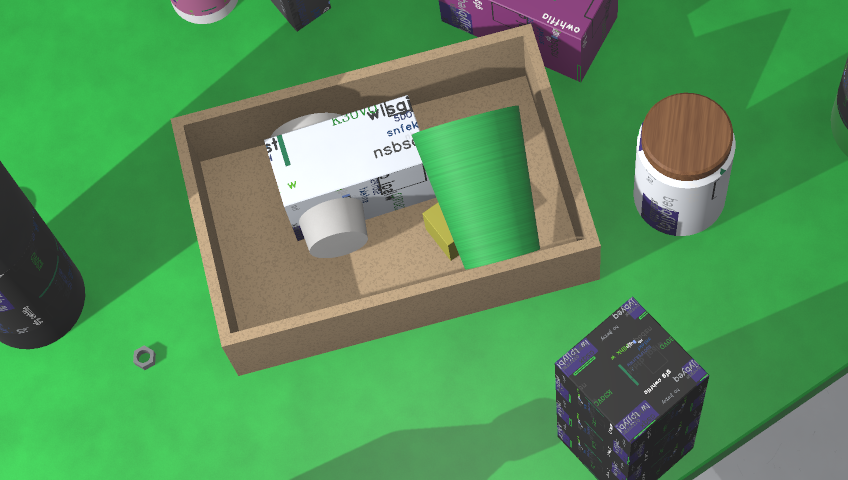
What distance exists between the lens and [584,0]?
149.0 centimetres

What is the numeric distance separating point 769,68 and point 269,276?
1.477 feet

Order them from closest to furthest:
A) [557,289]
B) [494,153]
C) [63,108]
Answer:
[494,153] → [557,289] → [63,108]

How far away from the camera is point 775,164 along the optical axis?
59.41 inches

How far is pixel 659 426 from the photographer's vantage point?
4.143ft

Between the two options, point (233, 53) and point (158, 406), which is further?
point (233, 53)

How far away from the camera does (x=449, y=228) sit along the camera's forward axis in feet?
4.665

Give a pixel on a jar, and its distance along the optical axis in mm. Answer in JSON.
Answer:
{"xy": [683, 164], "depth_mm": 1381}

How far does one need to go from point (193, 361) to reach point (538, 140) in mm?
336

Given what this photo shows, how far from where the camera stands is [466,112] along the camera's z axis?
1.545 metres

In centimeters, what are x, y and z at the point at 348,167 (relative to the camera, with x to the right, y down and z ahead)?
(-5.9, -5.7, 145.1)

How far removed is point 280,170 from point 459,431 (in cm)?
24.9

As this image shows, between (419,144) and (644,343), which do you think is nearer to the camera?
(644,343)

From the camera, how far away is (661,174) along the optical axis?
1.397 meters

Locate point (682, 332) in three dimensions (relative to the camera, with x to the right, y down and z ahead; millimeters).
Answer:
(205, 73, 1463)

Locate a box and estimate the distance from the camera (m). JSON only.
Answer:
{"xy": [629, 397], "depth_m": 1.249}

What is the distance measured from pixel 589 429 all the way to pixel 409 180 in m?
0.271

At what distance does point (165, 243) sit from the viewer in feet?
5.006

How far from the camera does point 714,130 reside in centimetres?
138.9
